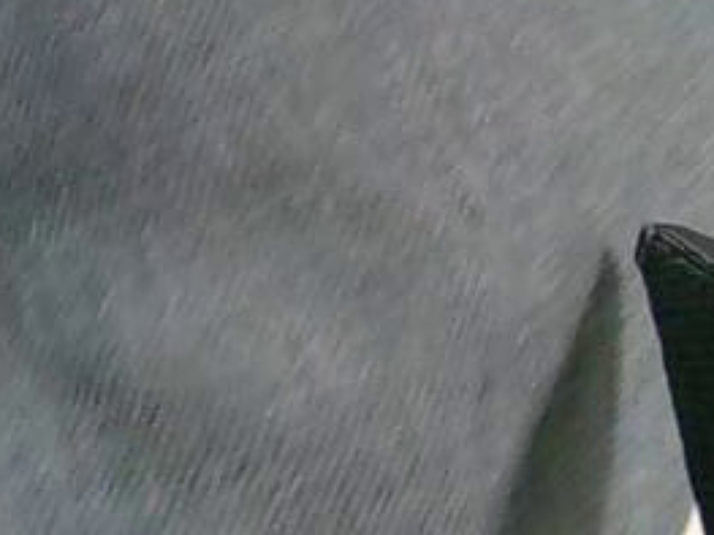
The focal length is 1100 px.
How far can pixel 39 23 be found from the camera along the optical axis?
106 mm

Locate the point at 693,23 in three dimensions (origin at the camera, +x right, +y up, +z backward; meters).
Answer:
(0.042, 0.031, -0.140)

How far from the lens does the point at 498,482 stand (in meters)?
0.119

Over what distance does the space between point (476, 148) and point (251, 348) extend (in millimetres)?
31

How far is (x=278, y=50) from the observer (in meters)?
0.105

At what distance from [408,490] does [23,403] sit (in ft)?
0.128

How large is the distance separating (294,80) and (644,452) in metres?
0.057

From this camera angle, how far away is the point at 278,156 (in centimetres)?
11.1

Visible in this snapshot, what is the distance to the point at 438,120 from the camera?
0.112m

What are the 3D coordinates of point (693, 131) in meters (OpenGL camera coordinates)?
(0.040, 0.017, -0.137)

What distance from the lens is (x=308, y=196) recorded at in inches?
4.39

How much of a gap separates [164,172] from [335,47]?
0.073 ft

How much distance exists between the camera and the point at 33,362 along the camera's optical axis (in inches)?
4.25

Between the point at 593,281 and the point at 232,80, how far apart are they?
0.045m

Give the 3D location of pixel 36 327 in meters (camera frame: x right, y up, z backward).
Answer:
(-0.032, -0.006, -0.108)

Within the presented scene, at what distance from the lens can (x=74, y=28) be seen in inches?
4.21

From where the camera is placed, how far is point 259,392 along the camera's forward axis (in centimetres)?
11.0

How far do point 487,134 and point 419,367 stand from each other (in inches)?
0.98
